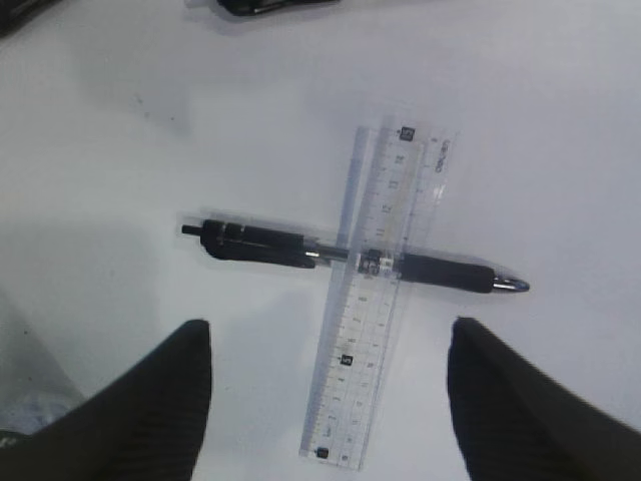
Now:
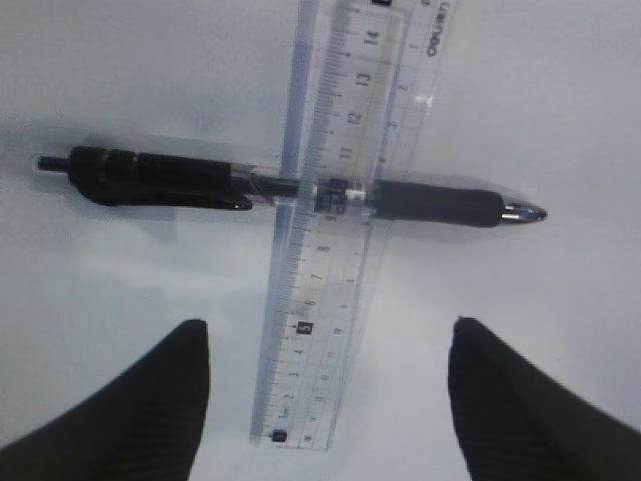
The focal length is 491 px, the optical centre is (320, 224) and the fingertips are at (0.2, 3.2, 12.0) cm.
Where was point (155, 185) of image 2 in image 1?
[254, 247]
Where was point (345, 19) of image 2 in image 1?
[383, 148]
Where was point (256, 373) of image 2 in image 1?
[308, 396]
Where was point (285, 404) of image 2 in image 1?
[329, 424]
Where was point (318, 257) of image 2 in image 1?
[359, 305]
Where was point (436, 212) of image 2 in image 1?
[444, 278]
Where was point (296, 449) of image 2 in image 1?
[335, 466]
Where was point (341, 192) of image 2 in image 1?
[376, 259]
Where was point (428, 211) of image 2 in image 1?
[438, 277]
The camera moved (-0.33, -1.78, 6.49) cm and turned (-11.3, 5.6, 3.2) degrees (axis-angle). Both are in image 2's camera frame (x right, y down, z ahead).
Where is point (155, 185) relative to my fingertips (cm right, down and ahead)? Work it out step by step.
In image 1: (254, 247)
Lens distortion: small
Corrected for the turn = (254, 247) rotated by (11.3, -5.6, -3.2) degrees = (202, 154)
Disparity in x = 202 - 155 = 47 px
Pixels from centre = 202 - 320 = -118 px
Depth = (focal length × move right - pixels from centre × move ahead) / disparity = (491 × (-0.33) - (-118) × 6.49) / 47 = (-162.03 - (-765.82)) / 47 = 603.79 / 47 = 12.8 cm
Right of the camera = (x - centre x) × depth / focal length = (155 - 320) × 12.8 / 491 = -4.3 cm
Down from the camera = (y - centre y) × depth / focal length = (185 - 224) × 12.8 / 491 = -1.0 cm
From the fingertips = (right, down, depth) - fingertips = (-4.3, -1.0, 12.8) - (0.2, 3.2, 12.0) = (-4.5, -4.2, 0.8) cm
Between the fingers? no
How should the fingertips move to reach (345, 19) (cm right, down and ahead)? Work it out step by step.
In image 1: (383, 148)
Lens distortion: small
Corrected for the turn = (383, 148) rotated by (11.3, -5.6, -3.2) degrees = (329, 43)
Disparity in y = 43 - 19 = 24 px
Pixels from centre = 43 - 224 = -181 px
Depth = (focal length × move down - pixels from centre × move ahead) / disparity = (491 × (-1.78) - (-181) × 6.49) / 24 = (-873.98 - (-1174.69)) / 24 = 300.71 / 24 = 12.5 cm
Right of the camera = (x - centre x) × depth / focal length = (345 - 320) × 12.5 / 491 = 0.6 cm
Down from the camera = (y - centre y) × depth / focal length = (19 - 224) × 12.5 / 491 = -5.2 cm
From the fingertips = (right, down, depth) - fingertips = (0.6, -5.2, 12.5) - (0.2, 3.2, 12.0) = (0.4, -8.4, 0.5) cm
Between the fingers? no
